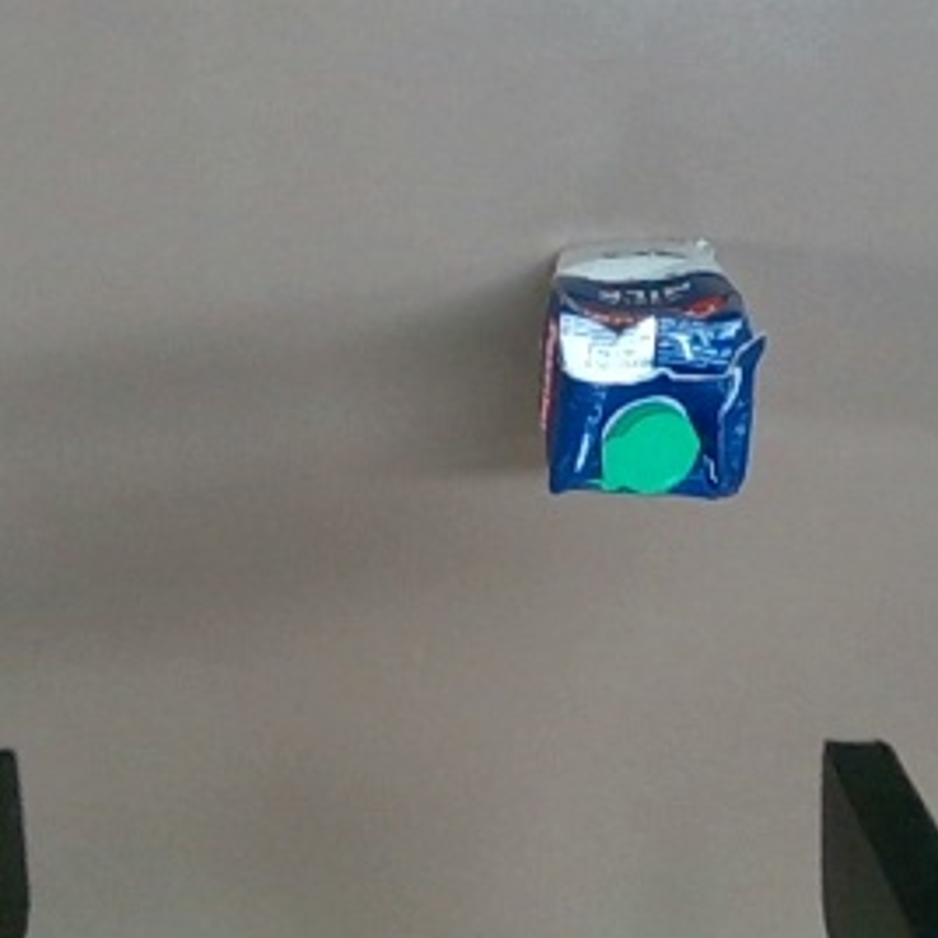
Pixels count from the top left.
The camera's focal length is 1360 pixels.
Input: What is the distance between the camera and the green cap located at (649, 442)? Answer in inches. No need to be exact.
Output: 18 inches
